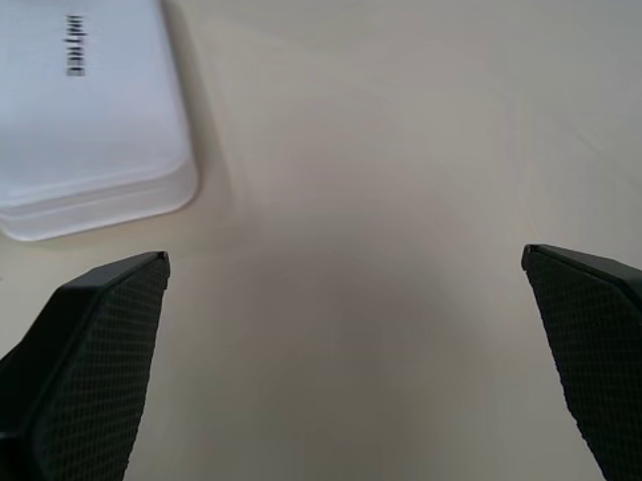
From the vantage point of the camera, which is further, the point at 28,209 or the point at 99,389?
the point at 28,209

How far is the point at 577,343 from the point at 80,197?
16.9cm

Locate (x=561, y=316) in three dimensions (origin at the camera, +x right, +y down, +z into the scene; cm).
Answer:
(4.1, 1.3, 9.1)

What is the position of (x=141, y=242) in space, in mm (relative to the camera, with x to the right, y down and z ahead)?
(-70, 1, 205)

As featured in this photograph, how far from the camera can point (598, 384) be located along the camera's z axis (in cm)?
7.9

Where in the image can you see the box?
[77,95]

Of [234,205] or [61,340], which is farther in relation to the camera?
[234,205]

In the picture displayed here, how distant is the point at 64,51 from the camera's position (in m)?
0.233

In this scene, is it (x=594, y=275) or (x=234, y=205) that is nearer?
(x=594, y=275)

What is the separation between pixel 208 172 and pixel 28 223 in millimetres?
75

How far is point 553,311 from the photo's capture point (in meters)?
0.094

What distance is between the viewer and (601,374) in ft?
0.257

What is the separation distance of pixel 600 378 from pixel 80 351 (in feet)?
0.238

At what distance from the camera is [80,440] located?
0.211 feet

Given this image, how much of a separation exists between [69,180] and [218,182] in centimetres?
6.1

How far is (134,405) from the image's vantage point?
8.4cm

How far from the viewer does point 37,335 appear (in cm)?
6.6

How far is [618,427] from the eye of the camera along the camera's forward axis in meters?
0.075
